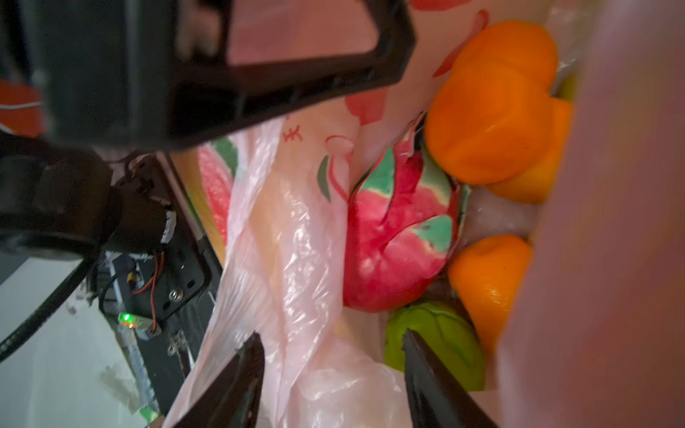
Starting a slow downward pan at the top of the picture, which would a viewer see before the other: the dragon fruit at [403, 201] or the orange at [486, 271]? the dragon fruit
Reading the picture upward from its lower edge, which comes last, the orange at [486, 271] or the dragon fruit at [403, 201]? the dragon fruit
